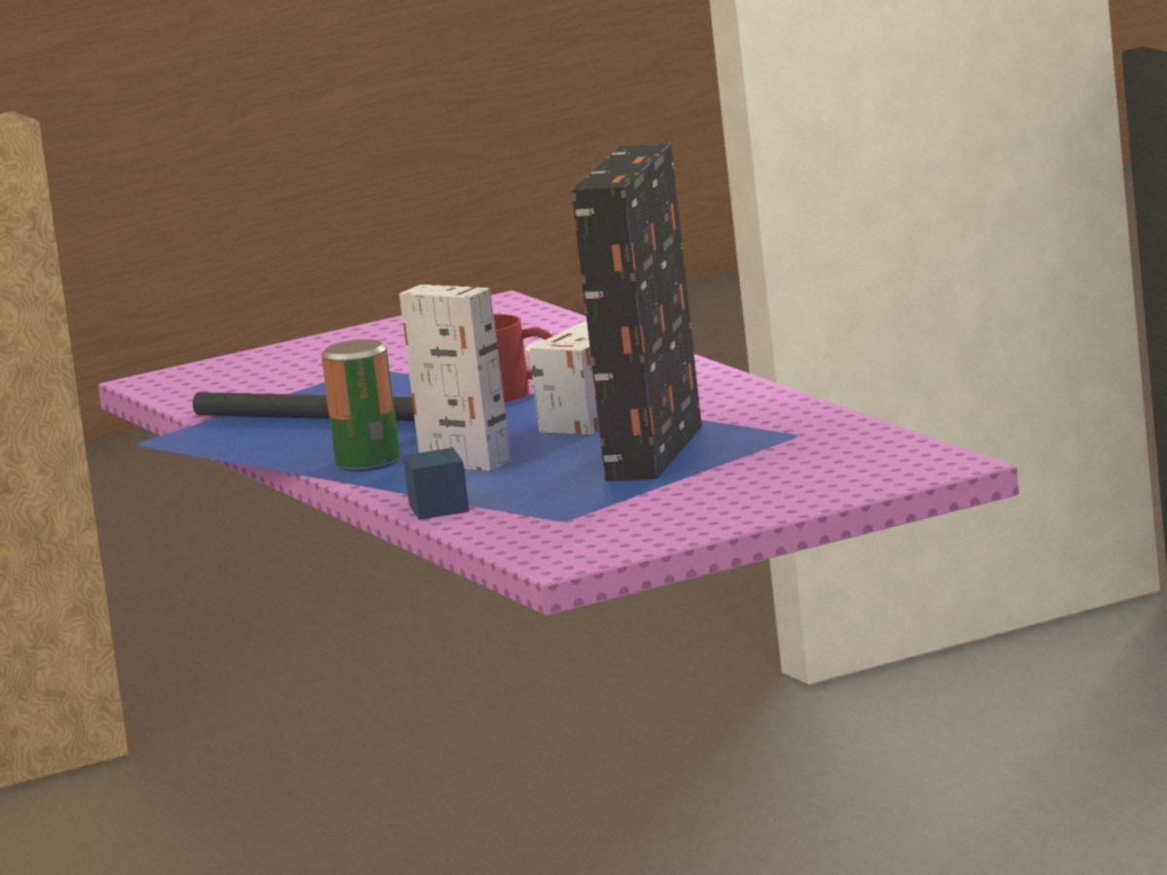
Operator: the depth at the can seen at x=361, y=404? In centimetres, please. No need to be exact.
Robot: approx. 528 cm
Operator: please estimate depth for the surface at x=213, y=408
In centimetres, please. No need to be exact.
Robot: approx. 557 cm
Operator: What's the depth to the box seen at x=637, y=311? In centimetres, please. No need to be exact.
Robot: approx. 510 cm
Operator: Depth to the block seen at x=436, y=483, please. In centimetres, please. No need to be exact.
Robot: approx. 510 cm
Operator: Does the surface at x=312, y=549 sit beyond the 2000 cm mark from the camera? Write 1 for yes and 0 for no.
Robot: 0
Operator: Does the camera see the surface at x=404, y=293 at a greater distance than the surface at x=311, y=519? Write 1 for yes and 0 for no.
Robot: 0
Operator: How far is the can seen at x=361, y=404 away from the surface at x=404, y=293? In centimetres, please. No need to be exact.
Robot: approx. 12 cm
